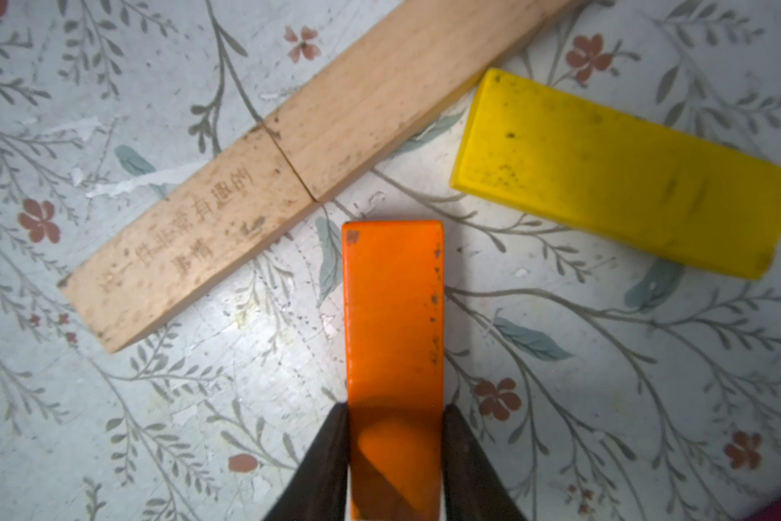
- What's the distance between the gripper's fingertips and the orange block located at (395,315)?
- About 0.037 meters from the orange block located at (395,315).
